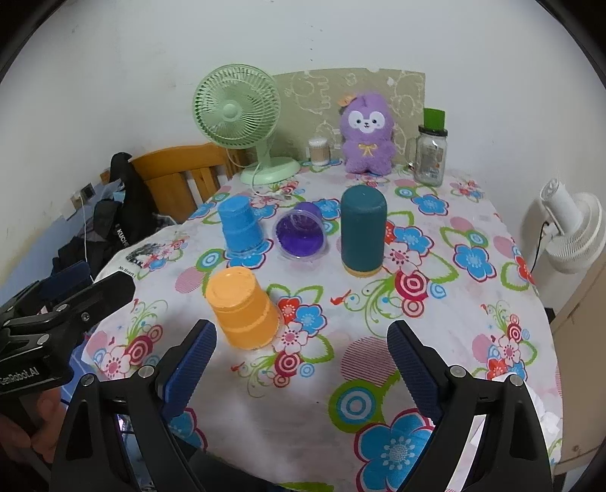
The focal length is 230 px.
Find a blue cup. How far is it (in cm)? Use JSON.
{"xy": [242, 233], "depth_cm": 35.3}
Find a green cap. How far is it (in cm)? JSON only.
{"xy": [434, 118], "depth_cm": 38.0}
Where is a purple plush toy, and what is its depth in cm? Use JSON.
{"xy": [367, 122], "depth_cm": 48.5}
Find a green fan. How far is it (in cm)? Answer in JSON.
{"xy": [236, 100], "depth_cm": 40.5}
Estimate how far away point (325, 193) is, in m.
0.50
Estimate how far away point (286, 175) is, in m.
0.59
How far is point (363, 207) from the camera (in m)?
0.24
